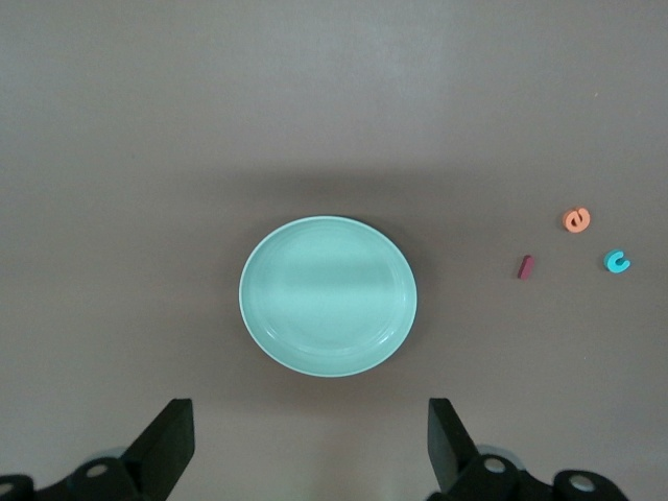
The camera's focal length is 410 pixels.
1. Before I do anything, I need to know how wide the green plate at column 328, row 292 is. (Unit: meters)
The physical width of the green plate at column 328, row 292 comes out to 0.195m.
